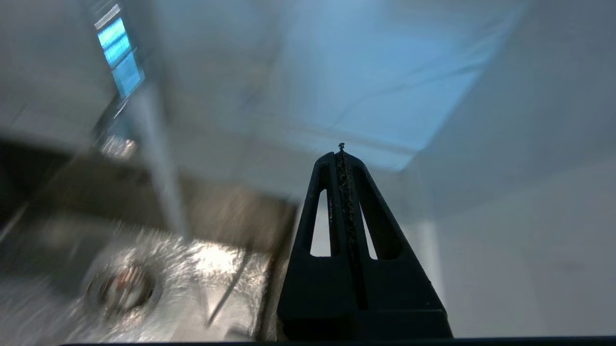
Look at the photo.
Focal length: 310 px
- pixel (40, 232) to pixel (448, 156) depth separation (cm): 15.2
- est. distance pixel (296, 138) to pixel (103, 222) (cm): 39.2
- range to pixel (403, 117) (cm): 43.7
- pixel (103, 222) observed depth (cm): 57.1
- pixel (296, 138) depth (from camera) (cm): 49.5
